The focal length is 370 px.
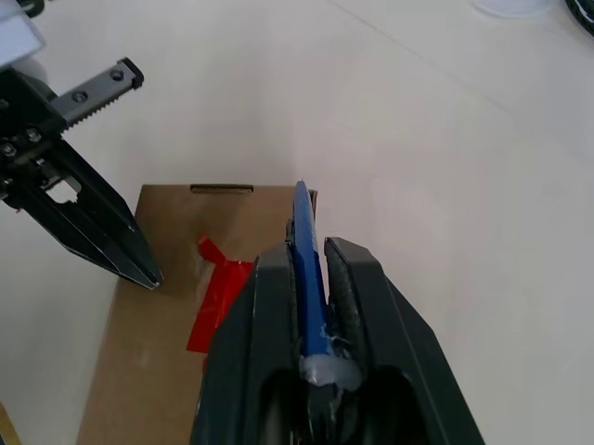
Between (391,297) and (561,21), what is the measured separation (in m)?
0.393

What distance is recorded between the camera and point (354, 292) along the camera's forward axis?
69mm

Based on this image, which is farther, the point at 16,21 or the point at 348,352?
the point at 16,21

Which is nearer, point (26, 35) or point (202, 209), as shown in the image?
point (26, 35)

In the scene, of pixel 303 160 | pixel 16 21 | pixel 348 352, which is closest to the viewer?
pixel 348 352

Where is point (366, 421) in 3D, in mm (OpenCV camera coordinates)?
(13, 33, 61)

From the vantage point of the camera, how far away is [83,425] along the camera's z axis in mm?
150

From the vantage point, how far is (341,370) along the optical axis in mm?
60

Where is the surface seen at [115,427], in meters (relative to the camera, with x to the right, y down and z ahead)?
(-0.072, 0.084, 0.148)

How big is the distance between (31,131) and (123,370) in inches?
4.19

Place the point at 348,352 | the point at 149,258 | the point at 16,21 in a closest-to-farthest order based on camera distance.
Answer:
the point at 348,352 → the point at 16,21 → the point at 149,258

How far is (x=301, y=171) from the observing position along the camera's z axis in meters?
0.273

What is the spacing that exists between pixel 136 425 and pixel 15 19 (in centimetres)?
15.0

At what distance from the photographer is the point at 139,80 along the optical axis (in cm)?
16.5

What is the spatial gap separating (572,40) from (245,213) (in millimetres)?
338

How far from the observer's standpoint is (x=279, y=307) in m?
0.066

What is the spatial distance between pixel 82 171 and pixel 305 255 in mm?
125

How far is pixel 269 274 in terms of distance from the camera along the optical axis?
0.073 meters

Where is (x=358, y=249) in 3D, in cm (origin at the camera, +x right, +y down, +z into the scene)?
(1.5, 0.6, 8.3)

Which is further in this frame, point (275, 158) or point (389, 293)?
point (275, 158)

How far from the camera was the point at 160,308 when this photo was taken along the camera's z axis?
0.543 ft

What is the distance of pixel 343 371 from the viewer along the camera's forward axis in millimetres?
60
